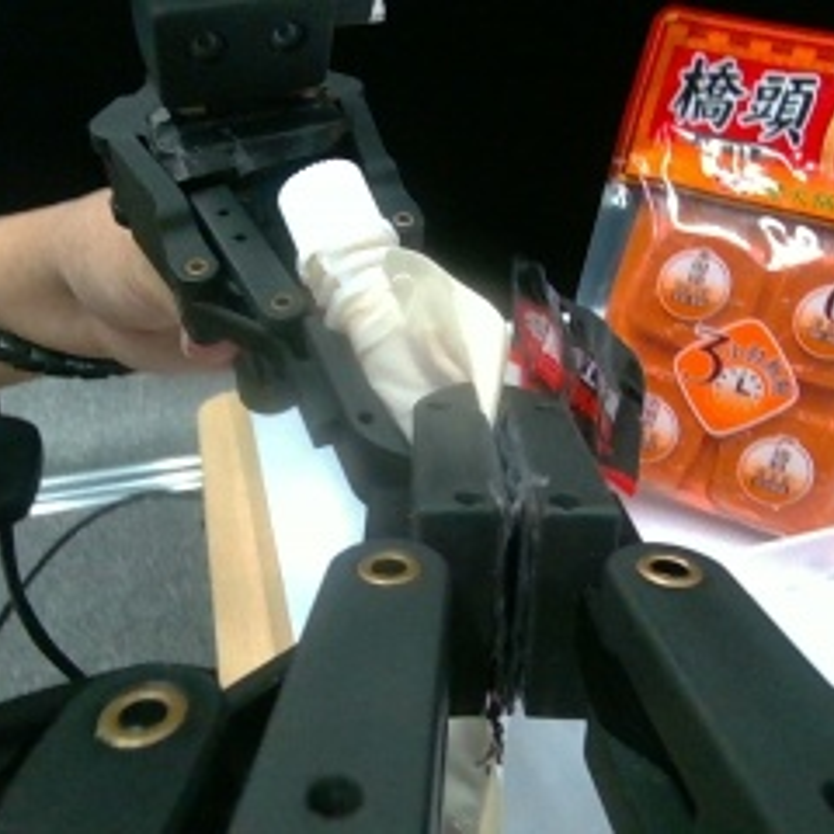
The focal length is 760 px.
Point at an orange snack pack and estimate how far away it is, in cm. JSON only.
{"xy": [790, 217], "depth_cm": 37.0}
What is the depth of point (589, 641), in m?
0.08
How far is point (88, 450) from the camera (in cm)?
151.4
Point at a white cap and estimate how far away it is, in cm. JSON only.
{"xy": [324, 199], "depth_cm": 13.7}
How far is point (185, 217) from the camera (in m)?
0.17
